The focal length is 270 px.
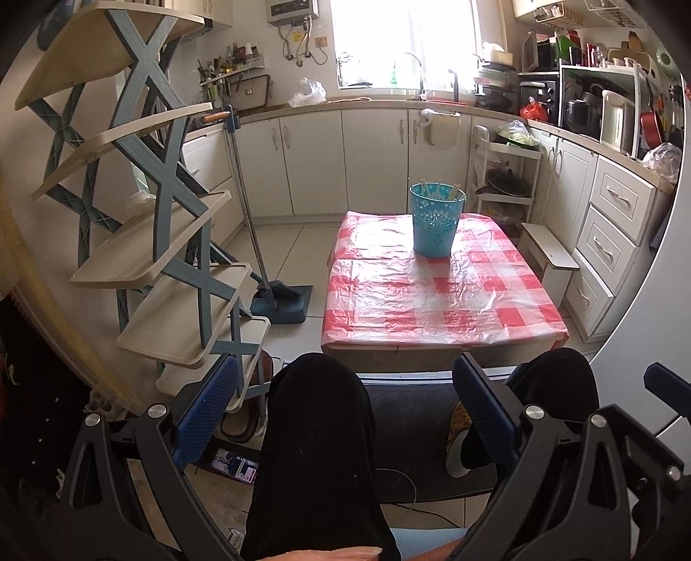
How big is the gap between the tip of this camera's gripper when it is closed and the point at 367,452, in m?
0.206

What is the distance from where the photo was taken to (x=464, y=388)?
0.320 ft

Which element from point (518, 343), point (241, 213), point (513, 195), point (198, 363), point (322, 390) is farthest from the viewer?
point (241, 213)

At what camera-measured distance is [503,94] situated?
1257mm

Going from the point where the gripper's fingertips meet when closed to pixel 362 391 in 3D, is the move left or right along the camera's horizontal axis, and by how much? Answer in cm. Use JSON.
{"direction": "right", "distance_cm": 2.4}

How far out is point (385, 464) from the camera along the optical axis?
613 mm

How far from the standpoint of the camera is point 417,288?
1.808 feet

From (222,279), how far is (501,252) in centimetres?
69.1

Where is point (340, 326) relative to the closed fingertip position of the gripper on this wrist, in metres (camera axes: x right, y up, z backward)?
(-0.005, -0.046, -0.342)

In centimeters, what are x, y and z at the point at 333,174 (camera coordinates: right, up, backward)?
(-6.2, 64.2, -151.8)

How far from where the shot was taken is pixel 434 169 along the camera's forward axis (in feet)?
4.630

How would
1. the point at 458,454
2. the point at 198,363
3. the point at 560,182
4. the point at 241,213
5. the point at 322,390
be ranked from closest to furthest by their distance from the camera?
1. the point at 322,390
2. the point at 198,363
3. the point at 458,454
4. the point at 560,182
5. the point at 241,213

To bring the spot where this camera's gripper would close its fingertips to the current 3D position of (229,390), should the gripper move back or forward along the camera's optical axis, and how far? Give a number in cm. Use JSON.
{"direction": "back", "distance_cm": 3.0}

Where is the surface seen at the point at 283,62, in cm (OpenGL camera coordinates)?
(-44.5, 162.0, -144.4)

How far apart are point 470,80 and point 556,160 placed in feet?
3.454

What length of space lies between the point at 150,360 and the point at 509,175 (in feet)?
5.847

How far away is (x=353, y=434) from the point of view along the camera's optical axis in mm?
257

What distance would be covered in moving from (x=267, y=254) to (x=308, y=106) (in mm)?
900

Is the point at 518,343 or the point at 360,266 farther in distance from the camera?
the point at 360,266

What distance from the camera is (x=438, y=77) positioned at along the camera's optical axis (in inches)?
57.56

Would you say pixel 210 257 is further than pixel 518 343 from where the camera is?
Yes

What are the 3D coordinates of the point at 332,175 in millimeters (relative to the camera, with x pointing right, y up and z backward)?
(-68, 638, -1522)

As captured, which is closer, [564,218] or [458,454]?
[458,454]

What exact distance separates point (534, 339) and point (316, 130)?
145.5cm

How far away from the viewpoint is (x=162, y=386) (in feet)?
1.561

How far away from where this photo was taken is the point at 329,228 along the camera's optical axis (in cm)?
168.6

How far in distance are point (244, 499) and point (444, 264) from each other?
830 millimetres
